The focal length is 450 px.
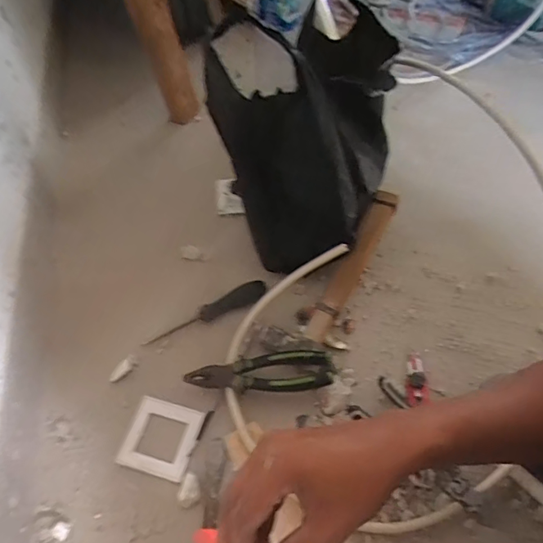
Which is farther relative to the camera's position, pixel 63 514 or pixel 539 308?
pixel 539 308

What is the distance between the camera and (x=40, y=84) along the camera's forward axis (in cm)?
81.3

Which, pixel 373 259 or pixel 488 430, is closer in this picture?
pixel 488 430

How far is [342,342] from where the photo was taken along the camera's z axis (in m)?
0.645

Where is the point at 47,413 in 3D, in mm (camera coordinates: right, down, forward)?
(-292, 185, 587)

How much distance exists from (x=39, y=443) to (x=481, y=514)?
0.519 meters

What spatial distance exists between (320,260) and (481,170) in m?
0.454

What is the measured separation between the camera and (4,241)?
0.572m

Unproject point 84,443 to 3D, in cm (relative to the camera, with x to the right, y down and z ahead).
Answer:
(-23.7, 21.7, 57.0)

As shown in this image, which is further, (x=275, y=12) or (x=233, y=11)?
(x=233, y=11)

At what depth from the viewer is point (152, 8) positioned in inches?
29.74

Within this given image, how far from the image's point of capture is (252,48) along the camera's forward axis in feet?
3.128

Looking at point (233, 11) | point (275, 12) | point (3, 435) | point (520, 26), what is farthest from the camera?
point (233, 11)

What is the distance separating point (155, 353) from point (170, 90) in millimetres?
531

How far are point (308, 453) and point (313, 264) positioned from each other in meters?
0.351

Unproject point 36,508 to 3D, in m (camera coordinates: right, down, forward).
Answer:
(-0.275, 0.277, 0.529)

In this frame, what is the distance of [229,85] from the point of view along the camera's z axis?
49.3 centimetres

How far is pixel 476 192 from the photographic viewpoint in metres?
0.906

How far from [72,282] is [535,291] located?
73.4 cm

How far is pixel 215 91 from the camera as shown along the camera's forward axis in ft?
1.681

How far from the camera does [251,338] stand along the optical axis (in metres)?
0.639

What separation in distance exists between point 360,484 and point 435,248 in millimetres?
523

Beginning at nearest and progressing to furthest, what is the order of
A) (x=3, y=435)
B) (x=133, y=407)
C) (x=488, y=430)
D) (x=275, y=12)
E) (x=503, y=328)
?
1. (x=488, y=430)
2. (x=3, y=435)
3. (x=133, y=407)
4. (x=503, y=328)
5. (x=275, y=12)
